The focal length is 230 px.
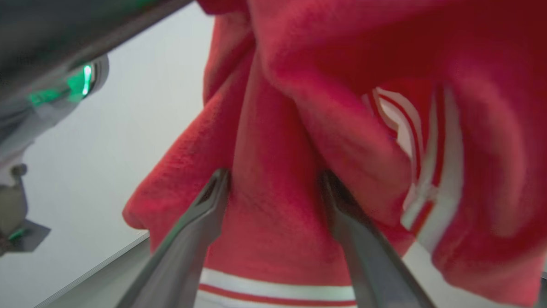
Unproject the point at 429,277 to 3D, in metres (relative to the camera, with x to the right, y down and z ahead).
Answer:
(0.407, 0.322, 0.583)

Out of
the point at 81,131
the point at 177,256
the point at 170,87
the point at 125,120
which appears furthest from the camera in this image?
the point at 170,87

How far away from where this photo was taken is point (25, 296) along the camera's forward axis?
0.43 metres

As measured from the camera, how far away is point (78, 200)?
0.47 metres

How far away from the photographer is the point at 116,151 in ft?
1.64

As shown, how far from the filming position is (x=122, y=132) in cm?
49.7

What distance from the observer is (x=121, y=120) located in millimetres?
488

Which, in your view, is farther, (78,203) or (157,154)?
(157,154)

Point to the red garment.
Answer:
[341, 84]

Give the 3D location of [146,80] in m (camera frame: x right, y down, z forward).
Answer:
(-0.290, -0.167, 0.503)

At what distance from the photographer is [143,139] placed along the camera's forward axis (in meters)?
0.54

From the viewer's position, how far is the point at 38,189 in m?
0.41

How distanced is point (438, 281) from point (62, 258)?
2.966ft

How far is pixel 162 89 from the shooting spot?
0.54 meters

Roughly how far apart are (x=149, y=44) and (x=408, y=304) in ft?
1.96

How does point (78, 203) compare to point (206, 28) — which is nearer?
point (78, 203)

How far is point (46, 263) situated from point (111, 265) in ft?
0.57

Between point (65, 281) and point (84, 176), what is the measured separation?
10.66 inches

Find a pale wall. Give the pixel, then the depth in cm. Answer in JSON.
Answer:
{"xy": [124, 166], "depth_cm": 52.4}
